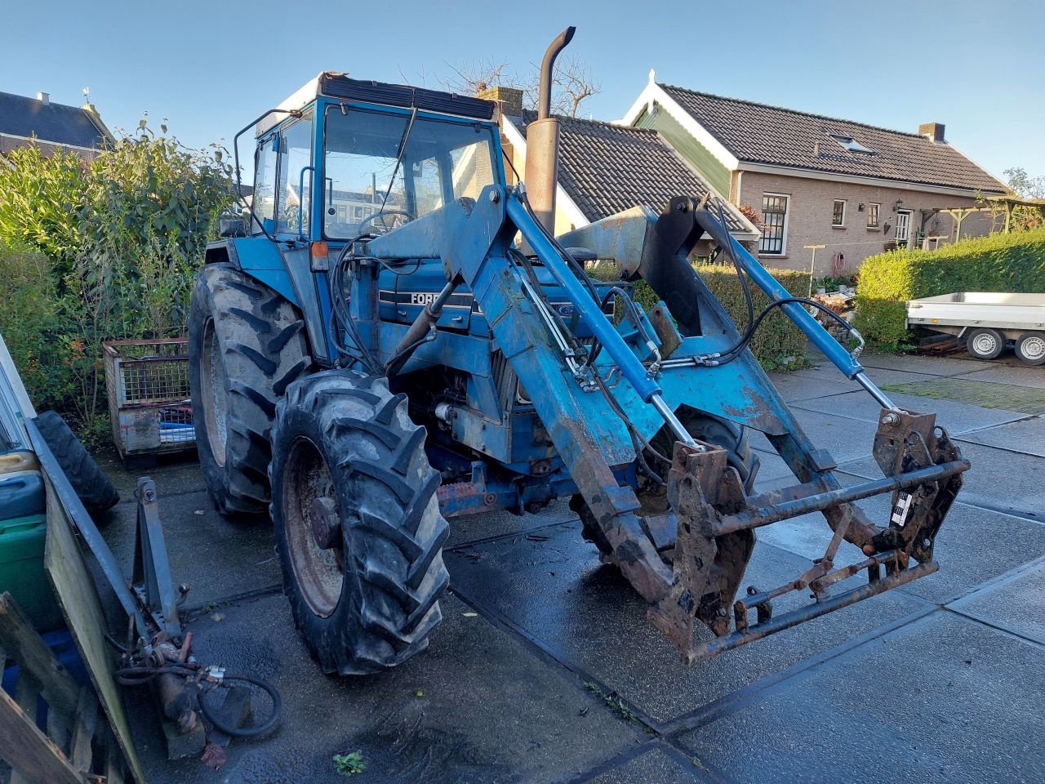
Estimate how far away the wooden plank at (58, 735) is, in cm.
222.1
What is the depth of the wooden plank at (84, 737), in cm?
221.9
